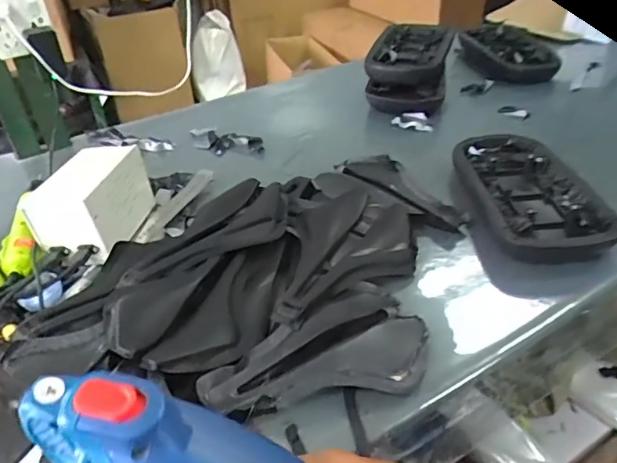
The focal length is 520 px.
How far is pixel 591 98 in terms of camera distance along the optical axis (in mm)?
1324

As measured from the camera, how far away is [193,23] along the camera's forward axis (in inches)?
101.90

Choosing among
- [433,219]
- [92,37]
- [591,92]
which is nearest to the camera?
[433,219]

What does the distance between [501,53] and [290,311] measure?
37.87 inches

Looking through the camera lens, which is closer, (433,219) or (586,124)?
(433,219)

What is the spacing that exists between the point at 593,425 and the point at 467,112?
31.43 inches

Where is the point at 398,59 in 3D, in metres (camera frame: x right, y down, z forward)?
(0.176, -0.335, 1.016)

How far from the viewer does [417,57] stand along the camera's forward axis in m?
1.010

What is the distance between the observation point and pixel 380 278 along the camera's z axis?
0.617 metres

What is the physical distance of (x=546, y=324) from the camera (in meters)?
0.579

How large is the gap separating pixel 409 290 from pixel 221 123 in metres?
0.672

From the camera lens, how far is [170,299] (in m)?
0.569

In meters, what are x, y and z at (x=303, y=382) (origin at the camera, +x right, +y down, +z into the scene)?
(-0.005, 0.141, 0.489)

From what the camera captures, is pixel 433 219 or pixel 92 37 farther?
pixel 92 37

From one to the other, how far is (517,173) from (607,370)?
0.795 meters

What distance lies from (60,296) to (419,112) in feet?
2.305

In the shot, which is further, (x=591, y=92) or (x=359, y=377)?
(x=591, y=92)

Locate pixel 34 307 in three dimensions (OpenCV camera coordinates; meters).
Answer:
(-0.310, 0.087, 0.590)

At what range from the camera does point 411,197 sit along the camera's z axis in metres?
0.761

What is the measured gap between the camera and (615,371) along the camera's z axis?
1.293 metres

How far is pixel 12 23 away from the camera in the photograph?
0.751 metres

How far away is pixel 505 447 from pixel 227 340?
883 mm

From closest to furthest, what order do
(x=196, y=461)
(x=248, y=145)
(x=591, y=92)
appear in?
(x=196, y=461) → (x=248, y=145) → (x=591, y=92)
